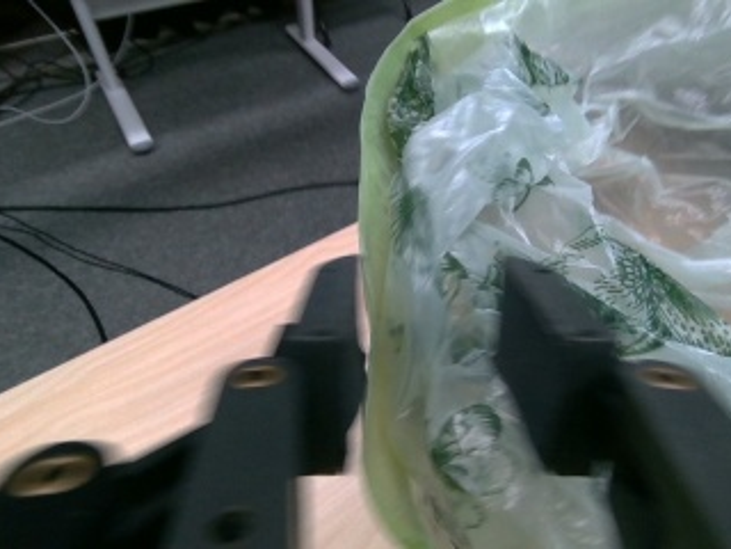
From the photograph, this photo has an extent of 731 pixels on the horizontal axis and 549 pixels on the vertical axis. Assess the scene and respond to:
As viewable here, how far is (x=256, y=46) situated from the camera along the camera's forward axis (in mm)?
2003

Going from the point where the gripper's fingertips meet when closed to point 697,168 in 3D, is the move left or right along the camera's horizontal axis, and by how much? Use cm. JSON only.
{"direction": "right", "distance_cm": 11.9}

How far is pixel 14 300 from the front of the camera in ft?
3.985

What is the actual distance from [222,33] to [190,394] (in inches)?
80.75

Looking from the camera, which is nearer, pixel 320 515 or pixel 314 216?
pixel 320 515

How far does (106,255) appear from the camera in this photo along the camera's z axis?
1.307 m

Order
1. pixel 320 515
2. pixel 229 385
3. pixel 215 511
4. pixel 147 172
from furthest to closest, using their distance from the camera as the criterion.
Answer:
pixel 147 172 > pixel 320 515 > pixel 229 385 > pixel 215 511

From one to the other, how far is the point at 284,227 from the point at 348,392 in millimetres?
1332

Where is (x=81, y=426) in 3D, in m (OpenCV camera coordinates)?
(-0.207, 0.111, 0.369)

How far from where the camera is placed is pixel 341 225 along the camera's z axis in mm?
1394

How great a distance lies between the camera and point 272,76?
1.869m

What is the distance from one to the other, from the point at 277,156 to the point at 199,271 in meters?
0.484

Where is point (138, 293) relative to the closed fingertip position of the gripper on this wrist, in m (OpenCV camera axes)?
(-0.568, 0.040, 1.120)

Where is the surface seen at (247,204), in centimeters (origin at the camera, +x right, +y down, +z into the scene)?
(-33.5, -19.9, 143.5)

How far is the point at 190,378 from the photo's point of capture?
15.51 inches

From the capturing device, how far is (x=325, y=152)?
159.4 centimetres

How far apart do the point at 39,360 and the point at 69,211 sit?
473 millimetres

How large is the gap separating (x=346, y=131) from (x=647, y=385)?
1.674m

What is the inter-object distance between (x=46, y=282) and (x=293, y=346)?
4.603ft

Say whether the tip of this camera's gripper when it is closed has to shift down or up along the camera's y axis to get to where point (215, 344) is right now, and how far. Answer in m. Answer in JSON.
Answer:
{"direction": "down", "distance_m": 0.050}

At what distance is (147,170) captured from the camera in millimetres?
1517

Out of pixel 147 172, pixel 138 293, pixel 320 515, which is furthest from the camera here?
pixel 147 172

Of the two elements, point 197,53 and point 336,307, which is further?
point 197,53

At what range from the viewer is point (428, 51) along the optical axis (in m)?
0.149

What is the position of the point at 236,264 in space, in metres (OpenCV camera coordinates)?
(-0.332, -0.026, 1.298)

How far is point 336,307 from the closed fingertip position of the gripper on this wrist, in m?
0.034

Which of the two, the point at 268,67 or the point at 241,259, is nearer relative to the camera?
the point at 241,259
